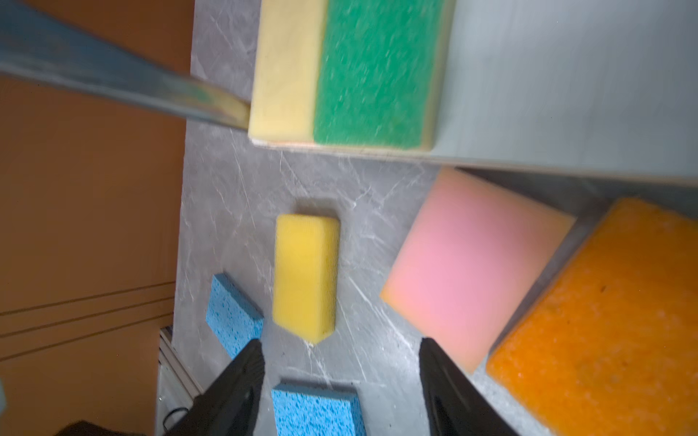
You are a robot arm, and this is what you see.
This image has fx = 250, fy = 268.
Pointing the fingers straight at the green sponge seen at x=386, y=38 calls for a shift of 1.0in to the right and 4.1in up.
Along the tool axis, the pale yellow sponge seen at x=306, y=235 sits beyond the tool tip by 5.5in.
To center the pink sponge seen at x=483, y=239 on the tool axis, the gripper moves 3.3in to the right and 0.4in up.
Measured along the approach axis, the fingertips are short of the green sponge seen at x=386, y=38 by 3.2in.
Measured left/right from the fingertips, the pale yellow sponge seen at x=306, y=235 sits 1.2in to the left.
